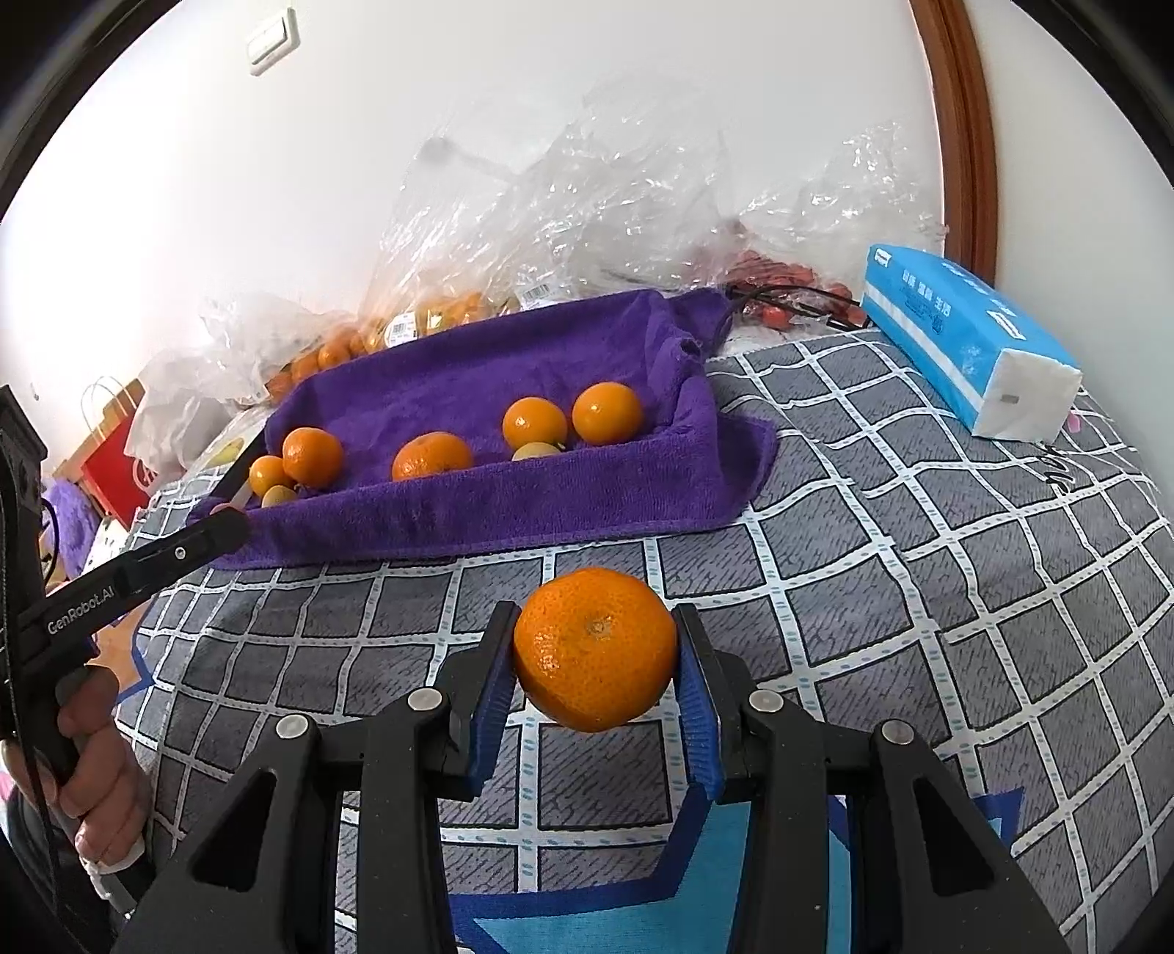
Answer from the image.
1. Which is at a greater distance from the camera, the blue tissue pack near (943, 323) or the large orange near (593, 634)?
The blue tissue pack is further.
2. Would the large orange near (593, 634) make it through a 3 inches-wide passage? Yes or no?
Yes
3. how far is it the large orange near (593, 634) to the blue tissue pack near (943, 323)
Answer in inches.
They're about 9.6 inches apart.
